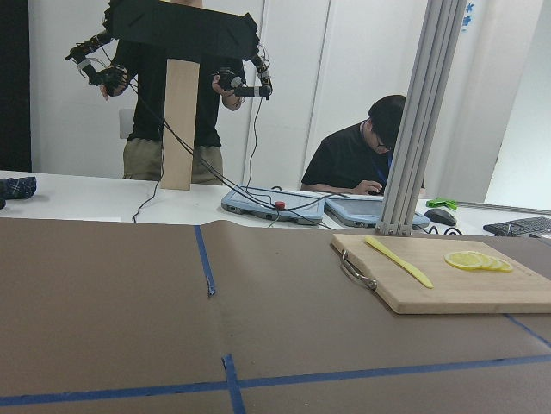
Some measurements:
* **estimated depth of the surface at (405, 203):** 79.0 cm
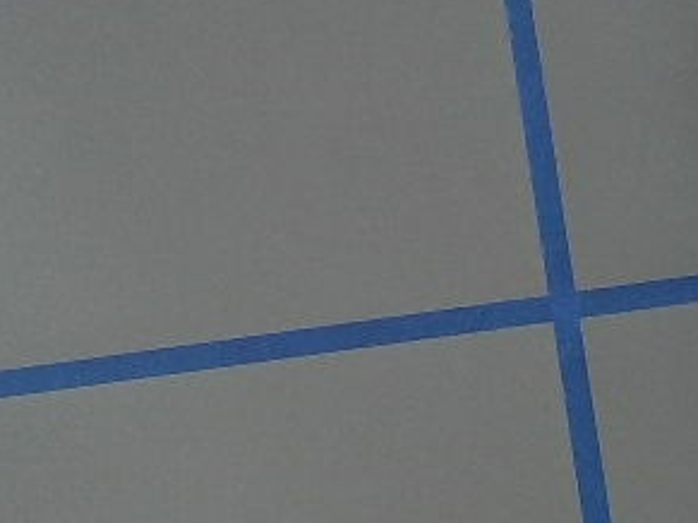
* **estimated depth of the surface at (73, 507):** 40.5 cm
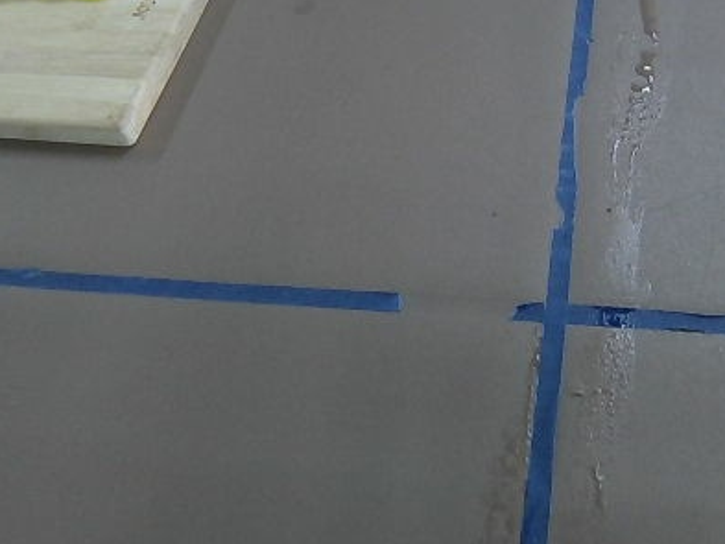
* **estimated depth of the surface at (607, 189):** 40.3 cm
